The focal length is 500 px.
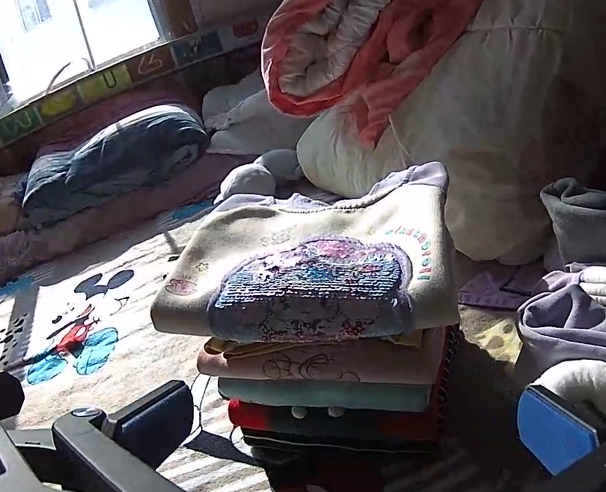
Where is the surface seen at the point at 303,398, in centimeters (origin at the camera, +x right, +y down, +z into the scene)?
(-0.1, 12.3, 39.0)

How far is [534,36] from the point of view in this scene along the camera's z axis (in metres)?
0.528

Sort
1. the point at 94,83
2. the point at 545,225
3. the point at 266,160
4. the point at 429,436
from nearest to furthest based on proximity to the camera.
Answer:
the point at 429,436 < the point at 545,225 < the point at 266,160 < the point at 94,83

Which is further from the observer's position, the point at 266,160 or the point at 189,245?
the point at 266,160

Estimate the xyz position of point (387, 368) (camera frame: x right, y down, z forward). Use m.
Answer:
(0.059, 0.087, 0.344)

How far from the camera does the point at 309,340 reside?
0.334 meters

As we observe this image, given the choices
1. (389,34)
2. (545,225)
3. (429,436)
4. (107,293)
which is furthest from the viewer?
(107,293)

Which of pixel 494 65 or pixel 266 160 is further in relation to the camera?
pixel 266 160

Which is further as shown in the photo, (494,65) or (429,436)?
(494,65)

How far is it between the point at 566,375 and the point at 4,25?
1.967 meters

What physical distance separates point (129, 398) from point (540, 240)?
546mm

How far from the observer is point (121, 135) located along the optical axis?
50.35 inches

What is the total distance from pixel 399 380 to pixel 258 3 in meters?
1.592

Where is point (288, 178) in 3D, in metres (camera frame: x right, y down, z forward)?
(-0.032, -0.147, 1.080)

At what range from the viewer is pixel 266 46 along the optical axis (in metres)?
0.791

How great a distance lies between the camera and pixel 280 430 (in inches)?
16.62

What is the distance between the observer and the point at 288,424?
1.357ft

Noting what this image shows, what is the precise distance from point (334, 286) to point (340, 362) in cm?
6.8

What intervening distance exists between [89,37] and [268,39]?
111.1cm

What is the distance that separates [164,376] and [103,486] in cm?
57.2

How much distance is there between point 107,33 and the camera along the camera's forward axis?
1.576 meters

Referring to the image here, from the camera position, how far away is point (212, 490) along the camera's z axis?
421 millimetres

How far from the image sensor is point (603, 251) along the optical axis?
1.061 ft
